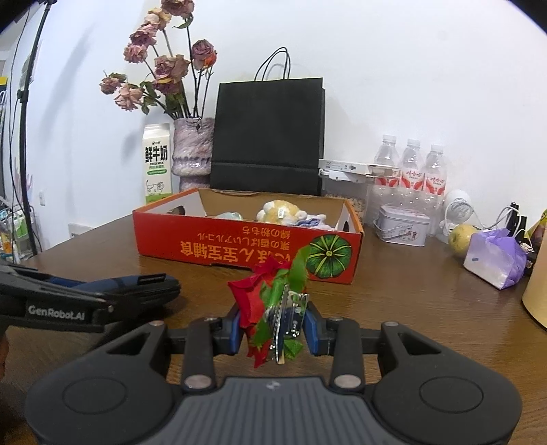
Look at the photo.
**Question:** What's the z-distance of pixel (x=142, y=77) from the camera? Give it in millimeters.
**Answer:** Looks like 656mm.

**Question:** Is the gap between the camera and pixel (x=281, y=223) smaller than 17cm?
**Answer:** no

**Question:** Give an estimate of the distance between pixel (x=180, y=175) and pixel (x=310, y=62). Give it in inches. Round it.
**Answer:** Approximately 18in.

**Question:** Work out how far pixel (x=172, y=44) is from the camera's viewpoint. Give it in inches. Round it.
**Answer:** Pixel (x=172, y=44) sits about 23in away.

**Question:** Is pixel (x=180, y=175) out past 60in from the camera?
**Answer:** no

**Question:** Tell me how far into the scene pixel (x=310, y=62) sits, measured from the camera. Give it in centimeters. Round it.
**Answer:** It's about 53cm away.

